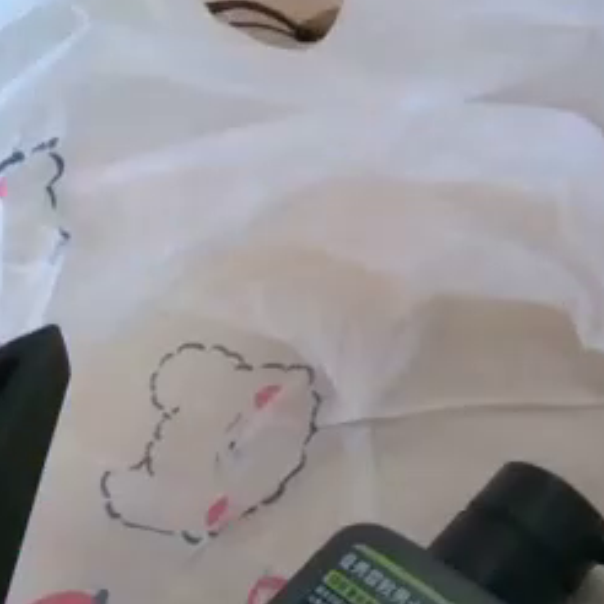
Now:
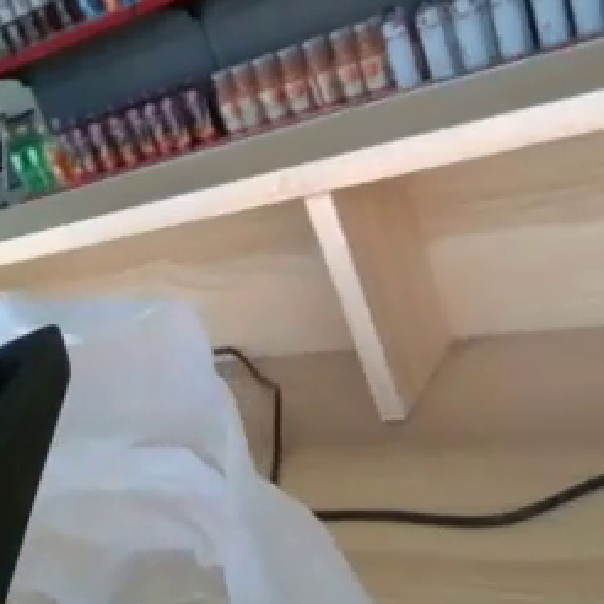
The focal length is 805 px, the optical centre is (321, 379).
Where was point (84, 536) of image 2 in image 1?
[360, 257]
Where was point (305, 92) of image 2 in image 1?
out of view
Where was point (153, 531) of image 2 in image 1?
[499, 266]
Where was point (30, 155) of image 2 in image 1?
out of view
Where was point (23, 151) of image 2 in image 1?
out of view
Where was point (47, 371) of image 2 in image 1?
on the gripper
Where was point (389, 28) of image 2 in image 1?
out of view
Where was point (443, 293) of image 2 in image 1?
out of view
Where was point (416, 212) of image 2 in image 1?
out of view
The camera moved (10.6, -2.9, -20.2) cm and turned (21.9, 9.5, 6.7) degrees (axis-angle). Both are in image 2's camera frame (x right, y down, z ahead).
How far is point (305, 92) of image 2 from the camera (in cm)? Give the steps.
Same point in image 1: out of view, so can't triangulate
Estimated depth ≈ 218.7 cm
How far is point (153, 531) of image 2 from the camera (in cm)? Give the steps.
Same point in image 1: (499, 266)
Lens distortion: small
Corrected for the turn = (499, 266) rotated by (-21.9, -9.5, -6.7) degrees = (367, 565)
Disparity in x = 367 - 153 = 214 px
Pixels from centre = 367 - 321 = 46 px
Depth = (focal length · move right - pixels from centre · move ahead) / disparity = (805 · 10.6 - 46 · (-20.2)) / 214 = (8533 - (-929.2)) / 214 = 9462.2 / 214 = 44.2 cm
